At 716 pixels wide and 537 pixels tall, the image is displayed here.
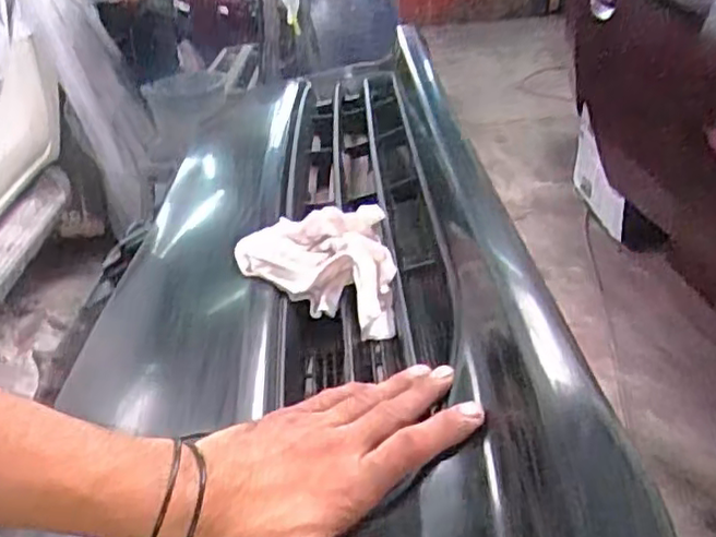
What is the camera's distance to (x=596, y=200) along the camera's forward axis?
2010mm

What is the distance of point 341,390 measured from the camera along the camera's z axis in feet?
1.49

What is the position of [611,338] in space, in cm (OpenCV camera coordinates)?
(58.5, 16.2, 170.0)

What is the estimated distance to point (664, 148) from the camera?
1.76m

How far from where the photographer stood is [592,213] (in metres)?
2.12

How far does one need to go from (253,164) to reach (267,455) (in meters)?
0.73

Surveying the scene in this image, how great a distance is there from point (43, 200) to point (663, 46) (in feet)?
5.28

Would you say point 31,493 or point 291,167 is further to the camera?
point 291,167

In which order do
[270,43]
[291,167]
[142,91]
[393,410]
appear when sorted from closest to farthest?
[393,410]
[291,167]
[142,91]
[270,43]

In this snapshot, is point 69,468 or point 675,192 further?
point 675,192

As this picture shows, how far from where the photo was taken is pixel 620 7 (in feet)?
4.86

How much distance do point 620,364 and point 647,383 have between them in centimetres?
7.0

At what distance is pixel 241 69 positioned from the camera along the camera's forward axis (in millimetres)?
2606

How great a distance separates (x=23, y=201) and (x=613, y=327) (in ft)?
5.20

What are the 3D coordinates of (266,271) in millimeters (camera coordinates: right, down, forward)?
(-70, 2, 555)

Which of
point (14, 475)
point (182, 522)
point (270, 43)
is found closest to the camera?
point (14, 475)

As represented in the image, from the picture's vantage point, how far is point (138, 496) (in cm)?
34.8

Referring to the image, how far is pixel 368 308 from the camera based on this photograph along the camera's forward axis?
0.52 metres

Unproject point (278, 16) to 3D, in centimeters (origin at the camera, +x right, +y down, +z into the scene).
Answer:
(-26.6, -84.3, 242.5)

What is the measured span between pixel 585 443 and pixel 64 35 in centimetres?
200.3

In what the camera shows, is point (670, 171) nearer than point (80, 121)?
Yes

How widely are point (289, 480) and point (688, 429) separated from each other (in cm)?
143.4

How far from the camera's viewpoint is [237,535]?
0.36 m
